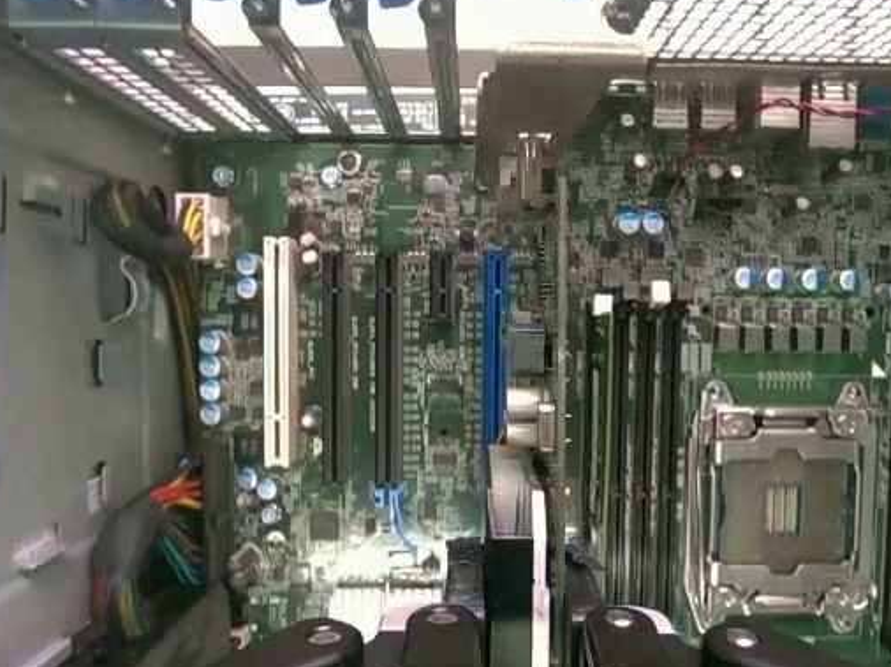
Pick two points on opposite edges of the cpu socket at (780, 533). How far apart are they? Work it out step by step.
Actual size ≈ 8.3 cm
Endpoints: (779, 612), (782, 406)
Apparent size = sqrt((782 - 779)^2 + (612 - 406)^2) = 206 px
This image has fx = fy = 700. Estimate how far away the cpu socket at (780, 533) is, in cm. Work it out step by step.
Depth = focal length * actual size / apparent size = 700 * 8.3 / 206 = 28.2 cm
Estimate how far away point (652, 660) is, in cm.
9.4
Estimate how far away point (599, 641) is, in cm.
10.1
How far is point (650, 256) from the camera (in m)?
0.269
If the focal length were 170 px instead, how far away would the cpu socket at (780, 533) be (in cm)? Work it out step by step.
Depth = focal length * actual size / apparent size = 170 * 8.3 / 206 = 6.8 cm
